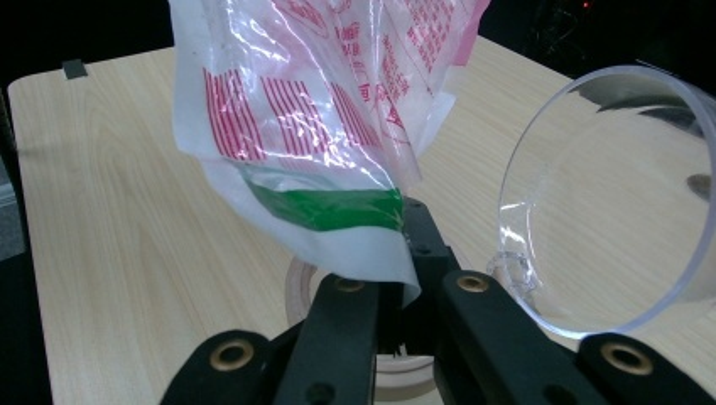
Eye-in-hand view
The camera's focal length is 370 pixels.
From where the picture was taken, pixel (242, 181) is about 84 millimetres away.
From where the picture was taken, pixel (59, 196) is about 297 millimetres away.
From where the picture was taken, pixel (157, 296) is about 241 millimetres away.
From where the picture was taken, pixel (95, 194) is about 299 millimetres away.
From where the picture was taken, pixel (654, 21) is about 1250 millimetres away.
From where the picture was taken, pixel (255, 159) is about 84 millimetres away.
